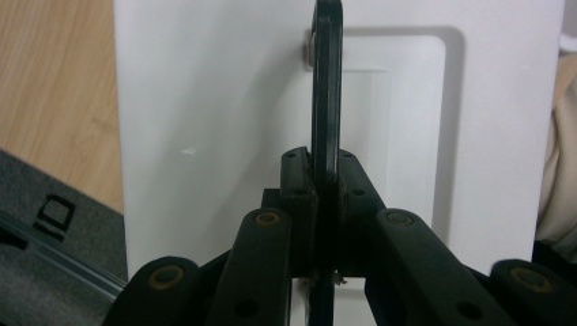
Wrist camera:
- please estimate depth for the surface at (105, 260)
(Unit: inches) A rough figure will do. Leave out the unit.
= 44
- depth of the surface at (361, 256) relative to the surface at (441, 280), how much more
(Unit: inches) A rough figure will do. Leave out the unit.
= 1
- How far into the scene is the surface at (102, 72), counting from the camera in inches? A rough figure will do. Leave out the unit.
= 12
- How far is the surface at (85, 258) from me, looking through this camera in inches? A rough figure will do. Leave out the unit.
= 44
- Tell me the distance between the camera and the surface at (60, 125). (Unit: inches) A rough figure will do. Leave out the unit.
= 13
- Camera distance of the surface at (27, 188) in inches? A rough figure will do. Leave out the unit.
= 44
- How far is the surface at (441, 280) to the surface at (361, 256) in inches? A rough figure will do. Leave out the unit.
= 1
